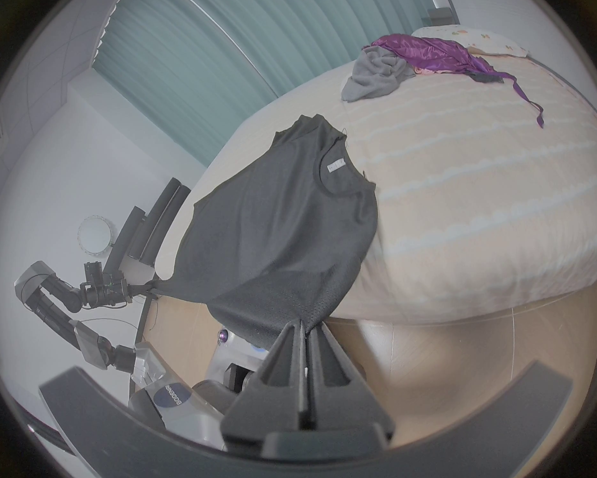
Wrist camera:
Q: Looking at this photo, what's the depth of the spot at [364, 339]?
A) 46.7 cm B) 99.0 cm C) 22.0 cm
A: A
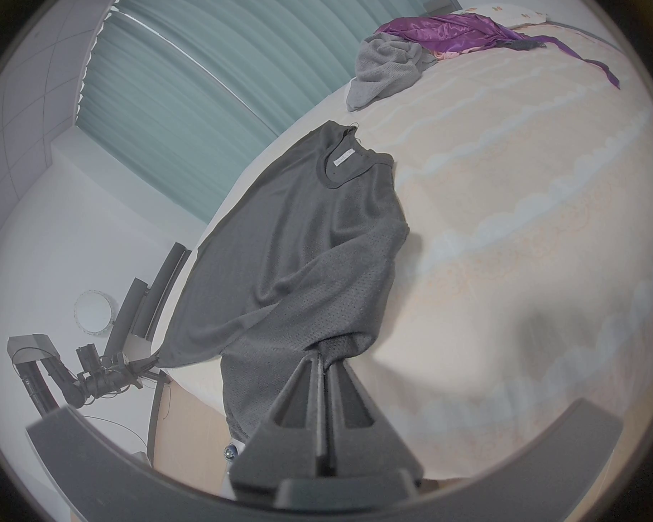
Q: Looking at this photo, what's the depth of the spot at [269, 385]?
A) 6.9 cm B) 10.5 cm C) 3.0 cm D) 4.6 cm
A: B
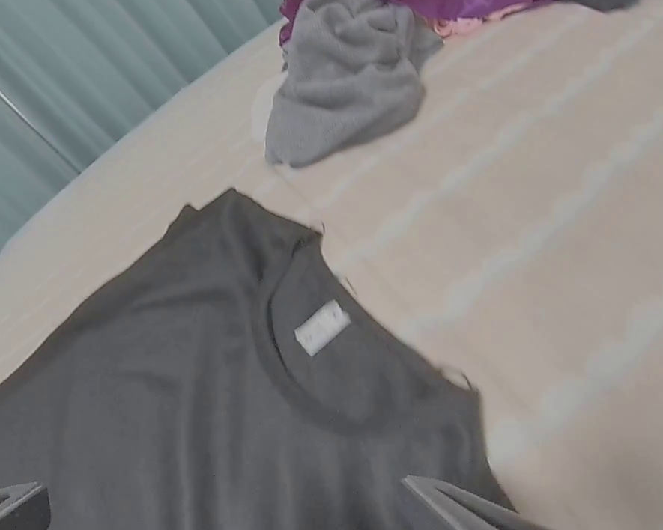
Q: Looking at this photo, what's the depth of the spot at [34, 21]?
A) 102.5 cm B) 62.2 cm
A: A
